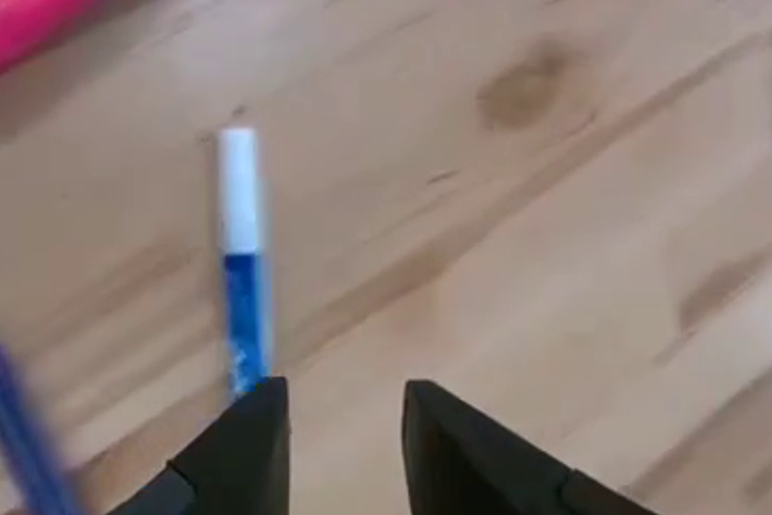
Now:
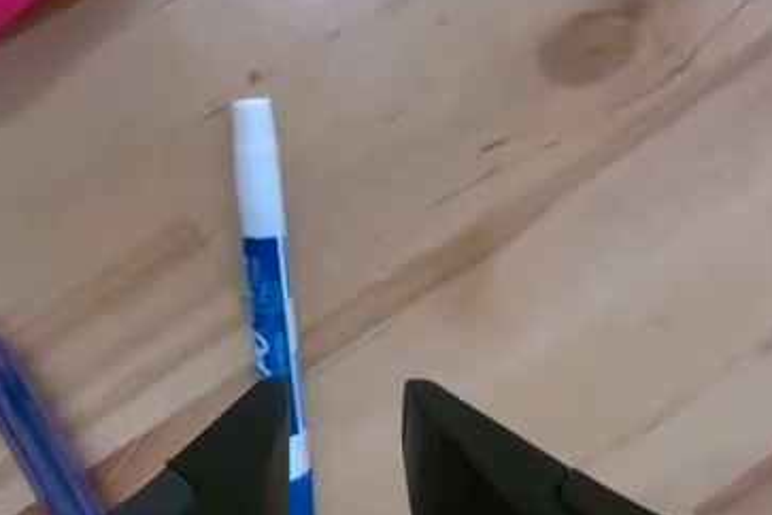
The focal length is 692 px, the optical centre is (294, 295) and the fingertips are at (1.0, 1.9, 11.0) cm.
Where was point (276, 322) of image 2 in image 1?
[251, 332]
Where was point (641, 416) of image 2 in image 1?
[559, 422]
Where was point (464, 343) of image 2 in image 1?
[411, 355]
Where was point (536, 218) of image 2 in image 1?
[474, 244]
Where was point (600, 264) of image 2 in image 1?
[525, 286]
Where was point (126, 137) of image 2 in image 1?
[121, 159]
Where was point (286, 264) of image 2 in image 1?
[261, 280]
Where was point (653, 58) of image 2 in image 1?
[567, 111]
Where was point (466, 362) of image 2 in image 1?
[413, 373]
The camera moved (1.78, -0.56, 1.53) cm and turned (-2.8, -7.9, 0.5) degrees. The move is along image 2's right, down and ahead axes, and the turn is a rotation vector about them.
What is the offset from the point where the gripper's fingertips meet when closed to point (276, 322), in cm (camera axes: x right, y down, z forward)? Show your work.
Same point in image 1: (251, 332)
Lens distortion: small
With the camera's turn undone = (251, 332) rotated by (2.8, 7.9, -0.5) degrees = (347, 298)
Parallax in x = 347 - 276 = 71 px
Pixels from centre = 347 - 294 = 53 px
Depth = (focal length * move right - pixels from centre * move ahead) / parallax = (692 * 1.78 - 53 * 1.53) / 71 = (1231.76 - 81.09) / 71 = 1150.67 / 71 = 16.2 cm
Right of the camera = (x - centre x) * depth / focal length = (276 - 294) * 16.2 / 692 = -0.4 cm
Down from the camera = (y - centre y) * depth / focal length = (322 - 295) * 16.2 / 692 = 0.6 cm
Offset = (right, down, depth) - fingertips = (-0.4, 0.6, 16.2) - (1.0, 1.9, 11.0) = (-1.4, -1.3, 5.2) cm
Between the fingers? no
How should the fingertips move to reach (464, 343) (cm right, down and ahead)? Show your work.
Same point in image 1: (411, 355)
Lens distortion: small
With the camera's turn undone = (411, 355) rotated by (2.8, 7.9, -0.5) degrees = (512, 321)
Parallax in x = 512 - 464 = 48 px
Pixels from centre = 512 - 294 = 218 px
Depth = (focal length * move right - pixels from centre * move ahead) / parallax = (692 * 1.78 - 218 * 1.53) / 48 = (1231.76 - 333.54) / 48 = 898.22 / 48 = 18.7 cm
Right of the camera = (x - centre x) * depth / focal length = (464 - 294) * 18.7 / 692 = 4.6 cm
Down from the camera = (y - centre y) * depth / focal length = (343 - 295) * 18.7 / 692 = 1.3 cm
Offset = (right, down, depth) - fingertips = (4.6, 1.3, 18.7) - (1.0, 1.9, 11.0) = (3.6, -0.6, 7.7) cm
Between the fingers? no
